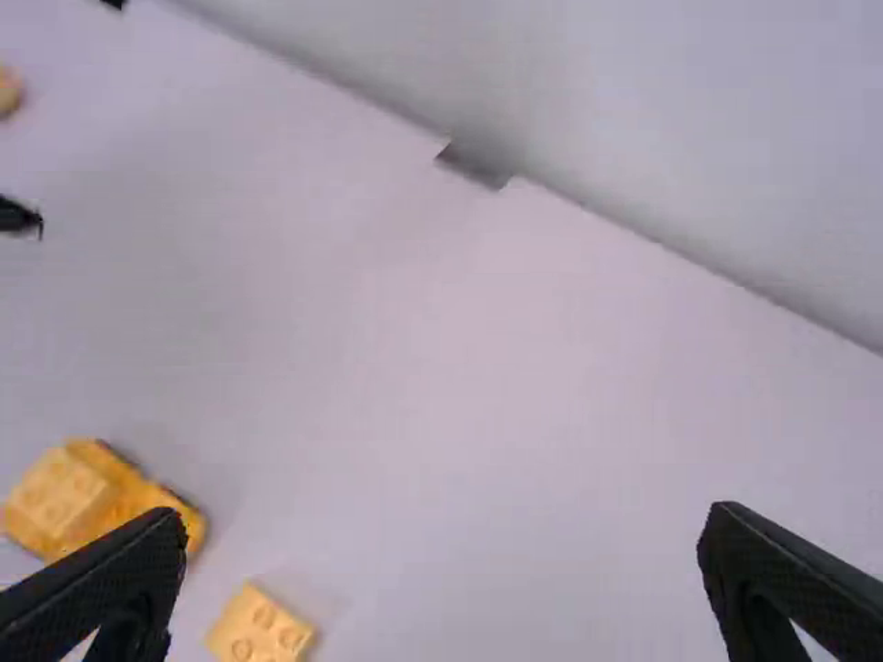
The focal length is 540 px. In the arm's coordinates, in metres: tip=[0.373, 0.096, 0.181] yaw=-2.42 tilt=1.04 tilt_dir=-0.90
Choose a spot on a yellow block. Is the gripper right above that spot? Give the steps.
Yellow block: pixel (255, 630)
Spot straight below the gripper: (419, 637)
Offset right in the picture ≈ -0.079 m
Offset up in the picture ≈ 0.001 m
Picture right, in the arm's axes = (cos(yaw), sin(yaw)) = (cos(-2.42), sin(-2.42)) = (-0.751, -0.661)
Picture up, in the arm's axes = (-sin(yaw), cos(yaw)) = (0.661, -0.751)
Move = offset right × picture right + offset up × picture up = -0.079 × (-0.751, -0.661) + 0.001 × (0.661, -0.751) = (0.060, 0.051) m
Target = tip + move = (0.373, 0.096) + (0.060, 0.051) = (0.433, 0.147) m
Length of the move = √(0.060² + 0.051²) = 0.079 m
Lined up (within 0.02 m)? 0.079 ≥ 0.02, so no
